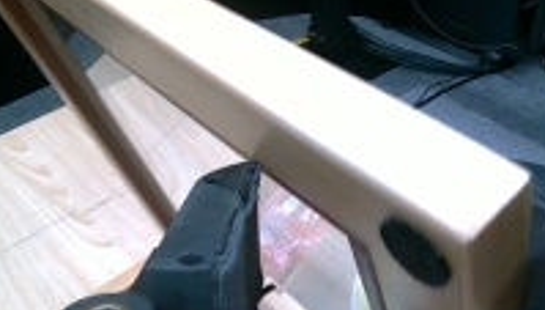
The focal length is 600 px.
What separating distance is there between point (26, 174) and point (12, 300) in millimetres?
143

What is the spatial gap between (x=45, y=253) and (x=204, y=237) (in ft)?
1.420

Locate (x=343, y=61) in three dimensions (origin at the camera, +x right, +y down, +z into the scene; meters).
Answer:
(0.215, -0.276, 1.766)

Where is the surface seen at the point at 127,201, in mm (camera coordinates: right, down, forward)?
(-119, 39, 508)

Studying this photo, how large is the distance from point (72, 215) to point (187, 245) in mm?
453

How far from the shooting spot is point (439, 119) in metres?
1.565

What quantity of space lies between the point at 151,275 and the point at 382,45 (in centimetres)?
175.3

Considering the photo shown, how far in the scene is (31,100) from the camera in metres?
1.555

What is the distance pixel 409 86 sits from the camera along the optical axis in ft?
5.546

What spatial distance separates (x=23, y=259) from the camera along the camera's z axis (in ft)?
1.544

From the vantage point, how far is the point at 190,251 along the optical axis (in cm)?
7.5

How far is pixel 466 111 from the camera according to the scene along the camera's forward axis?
1579mm

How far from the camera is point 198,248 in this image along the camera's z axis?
0.075 m

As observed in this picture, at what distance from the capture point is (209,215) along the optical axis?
83 millimetres

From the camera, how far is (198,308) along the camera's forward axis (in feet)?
0.235

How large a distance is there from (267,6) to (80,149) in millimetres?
1217

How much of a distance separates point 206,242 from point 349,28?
1.731 m

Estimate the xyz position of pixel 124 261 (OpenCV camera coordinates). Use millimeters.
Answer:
(-109, 80, 457)
